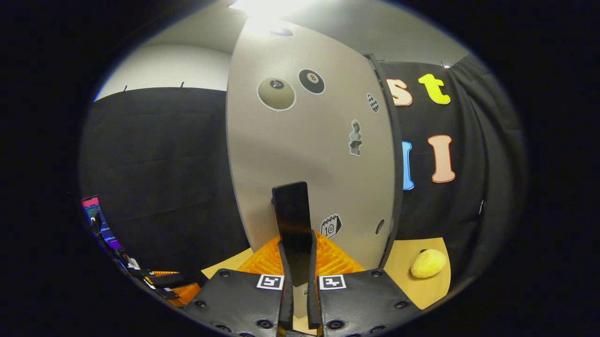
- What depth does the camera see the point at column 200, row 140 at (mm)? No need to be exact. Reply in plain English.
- Depth: 1056 millimetres.
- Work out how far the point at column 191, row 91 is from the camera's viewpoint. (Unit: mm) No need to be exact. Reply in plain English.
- 943 millimetres, roughly.
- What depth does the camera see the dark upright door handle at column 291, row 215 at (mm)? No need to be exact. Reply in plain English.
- The depth is 113 millimetres.
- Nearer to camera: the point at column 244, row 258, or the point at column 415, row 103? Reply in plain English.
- The point at column 415, row 103 is in front.
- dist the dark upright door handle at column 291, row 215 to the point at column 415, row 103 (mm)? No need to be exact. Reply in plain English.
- About 951 millimetres, straight-line.
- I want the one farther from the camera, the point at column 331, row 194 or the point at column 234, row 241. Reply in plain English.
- The more distant is the point at column 234, row 241.
